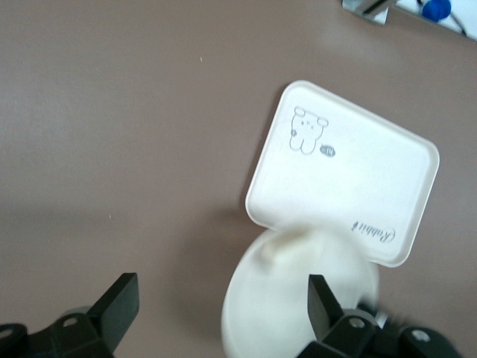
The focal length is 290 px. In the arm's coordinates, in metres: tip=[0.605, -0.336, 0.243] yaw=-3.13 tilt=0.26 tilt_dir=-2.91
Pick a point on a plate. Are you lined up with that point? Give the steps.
Plate: at (298, 317)
Spot straight below the gripper: (189, 222)
Offset right in the picture ≈ 0.097 m
Offset up in the picture ≈ -0.081 m
Picture right, in the arm's axes = (cos(yaw), sin(yaw)) = (cos(-3.13), sin(-3.13)) = (-1.000, -0.012)
Picture up, in the arm's axes = (-sin(yaw), cos(yaw)) = (0.012, -1.000)
Move = offset right * picture right + offset up * picture up = 0.097 * (-1.000, -0.012) + (-0.081) * (0.012, -1.000) = (-0.098, 0.080) m
New position = tip + move = (0.605, -0.336) + (-0.098, 0.080) = (0.507, -0.256) m
Distance to move = sqrt((-0.098)^2 + 0.080^2) = 0.127 m
Lined up (within 0.02 m)? 0.127 >= 0.02, so no
